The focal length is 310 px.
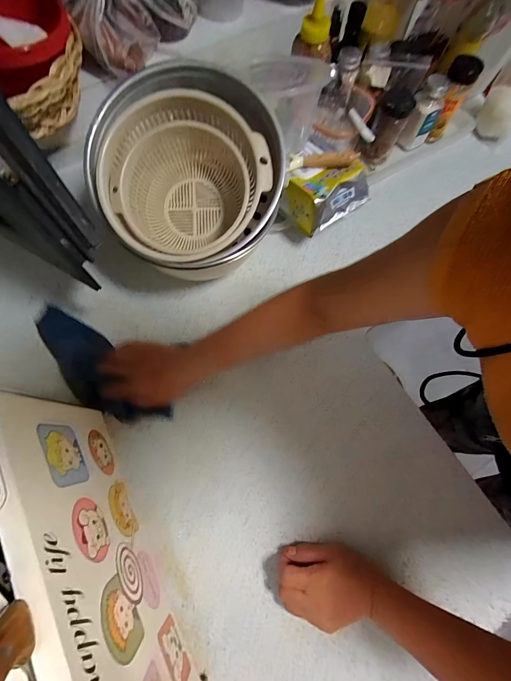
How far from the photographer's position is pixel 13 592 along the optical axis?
0.198 m

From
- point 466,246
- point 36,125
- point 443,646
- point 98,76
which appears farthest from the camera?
point 98,76

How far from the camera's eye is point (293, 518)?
425 millimetres

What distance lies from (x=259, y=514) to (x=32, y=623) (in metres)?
0.284

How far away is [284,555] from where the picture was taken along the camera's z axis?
0.395 metres

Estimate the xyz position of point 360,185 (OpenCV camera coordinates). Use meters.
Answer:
(0.173, -0.255, 0.503)

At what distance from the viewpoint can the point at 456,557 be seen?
0.416 m

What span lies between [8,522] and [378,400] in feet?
1.457

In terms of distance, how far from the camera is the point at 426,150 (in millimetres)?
653

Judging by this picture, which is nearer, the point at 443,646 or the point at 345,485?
the point at 443,646

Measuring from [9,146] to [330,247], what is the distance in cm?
47.0

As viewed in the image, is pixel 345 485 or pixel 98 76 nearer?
pixel 345 485

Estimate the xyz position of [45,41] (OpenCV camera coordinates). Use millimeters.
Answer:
(-339, -483, 493)

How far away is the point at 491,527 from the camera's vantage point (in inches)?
16.64

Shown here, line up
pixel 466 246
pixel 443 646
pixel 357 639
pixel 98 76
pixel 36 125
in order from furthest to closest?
pixel 98 76 → pixel 36 125 → pixel 357 639 → pixel 443 646 → pixel 466 246

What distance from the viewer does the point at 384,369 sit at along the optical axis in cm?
48.3

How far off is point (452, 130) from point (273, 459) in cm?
80.5

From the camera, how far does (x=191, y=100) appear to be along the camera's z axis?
1.278 feet

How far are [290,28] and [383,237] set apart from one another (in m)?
0.493

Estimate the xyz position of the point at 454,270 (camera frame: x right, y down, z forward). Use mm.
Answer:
(139, -49, 213)

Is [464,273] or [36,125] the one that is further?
[36,125]

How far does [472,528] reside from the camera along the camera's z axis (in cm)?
42.4

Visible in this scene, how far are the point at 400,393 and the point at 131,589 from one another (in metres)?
0.425
